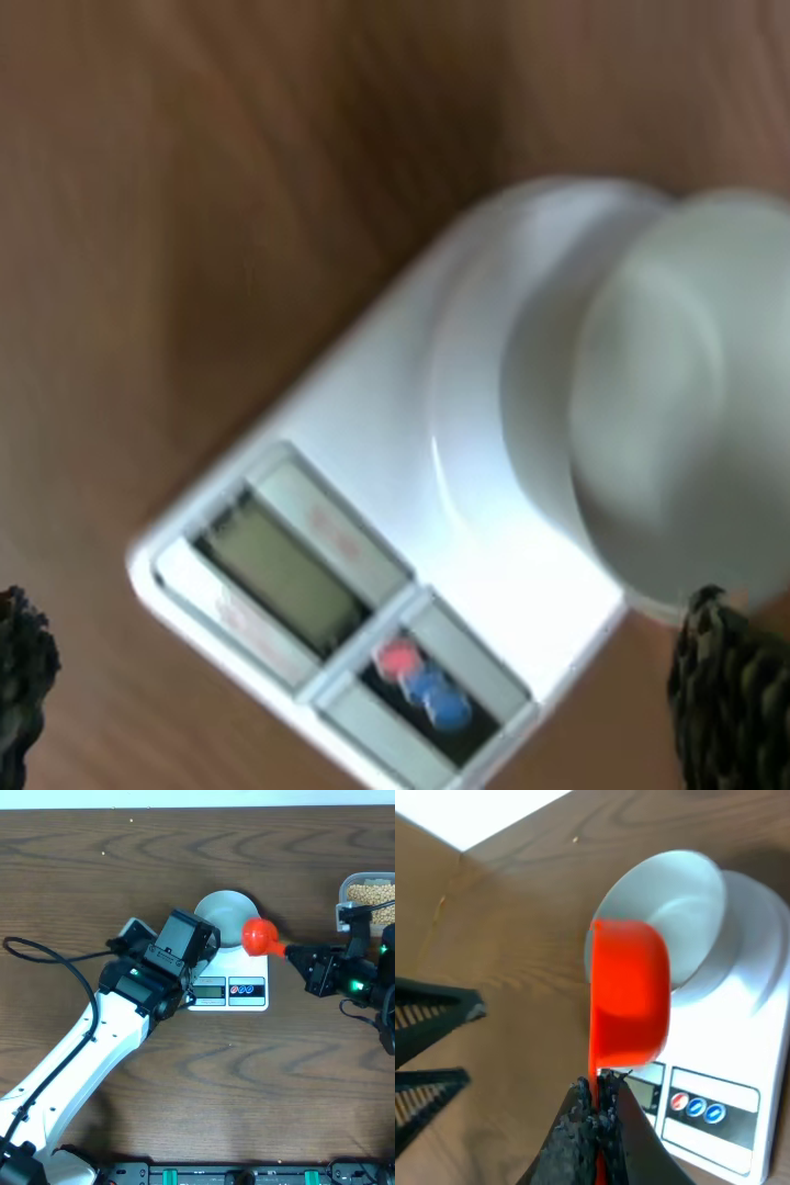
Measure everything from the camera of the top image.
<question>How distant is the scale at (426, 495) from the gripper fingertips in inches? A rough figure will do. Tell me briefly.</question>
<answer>Around 5 in to the scale at (426, 495).</answer>
